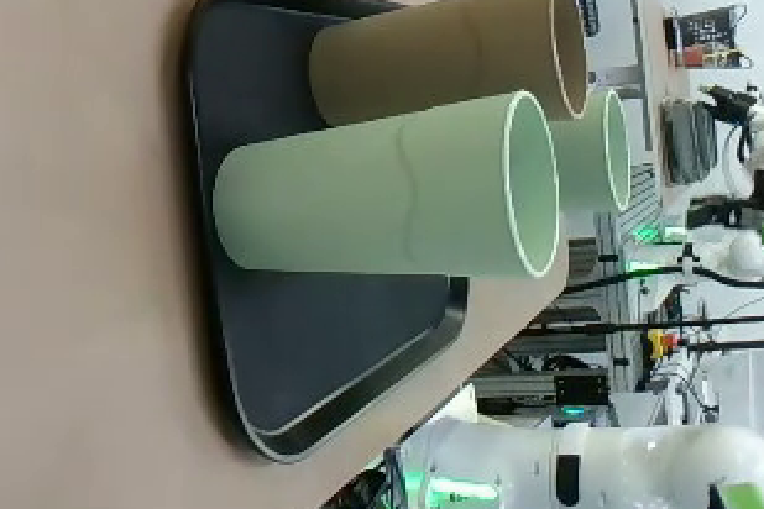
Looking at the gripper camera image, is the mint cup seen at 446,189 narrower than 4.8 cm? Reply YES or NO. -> NO
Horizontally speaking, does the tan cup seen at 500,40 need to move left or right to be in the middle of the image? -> left
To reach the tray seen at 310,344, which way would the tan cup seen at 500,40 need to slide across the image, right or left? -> left
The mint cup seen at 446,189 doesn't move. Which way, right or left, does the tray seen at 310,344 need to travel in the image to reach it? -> right
